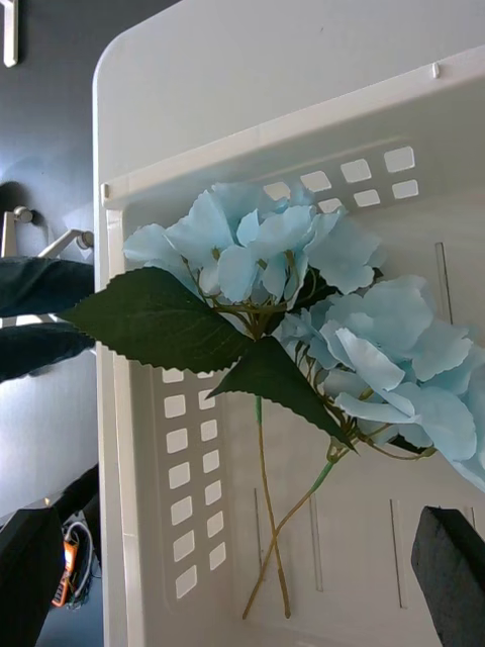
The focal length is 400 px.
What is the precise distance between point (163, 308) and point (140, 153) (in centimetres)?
26.4

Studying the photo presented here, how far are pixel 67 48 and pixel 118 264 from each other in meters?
1.819

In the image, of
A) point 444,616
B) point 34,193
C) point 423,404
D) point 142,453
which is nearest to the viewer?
point 444,616

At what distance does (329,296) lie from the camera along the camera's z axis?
235 mm

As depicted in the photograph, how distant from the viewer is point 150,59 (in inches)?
16.37

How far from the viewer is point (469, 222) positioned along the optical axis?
26.2cm

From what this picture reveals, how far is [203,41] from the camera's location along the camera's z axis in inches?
15.17

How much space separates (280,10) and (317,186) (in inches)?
8.45

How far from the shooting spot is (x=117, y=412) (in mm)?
264

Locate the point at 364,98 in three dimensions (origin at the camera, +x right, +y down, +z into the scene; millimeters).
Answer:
(60, -110, 191)

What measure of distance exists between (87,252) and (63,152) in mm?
492

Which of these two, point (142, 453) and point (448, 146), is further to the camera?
point (142, 453)

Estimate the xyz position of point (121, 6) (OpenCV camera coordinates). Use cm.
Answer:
(-44.2, -118.5, 146.1)

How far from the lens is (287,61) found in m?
0.343

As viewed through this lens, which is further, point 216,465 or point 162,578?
point 216,465

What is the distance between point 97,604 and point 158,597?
1361 millimetres

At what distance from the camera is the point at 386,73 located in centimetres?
30.4

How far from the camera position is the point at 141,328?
21.6 centimetres

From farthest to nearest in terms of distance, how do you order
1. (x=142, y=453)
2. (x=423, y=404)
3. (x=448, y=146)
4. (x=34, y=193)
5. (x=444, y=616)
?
1. (x=34, y=193)
2. (x=142, y=453)
3. (x=448, y=146)
4. (x=423, y=404)
5. (x=444, y=616)

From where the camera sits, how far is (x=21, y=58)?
5.667 feet

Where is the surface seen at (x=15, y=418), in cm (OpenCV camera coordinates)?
(-96.4, 40.5, 168.7)

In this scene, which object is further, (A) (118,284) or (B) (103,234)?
(B) (103,234)

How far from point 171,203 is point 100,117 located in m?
0.262
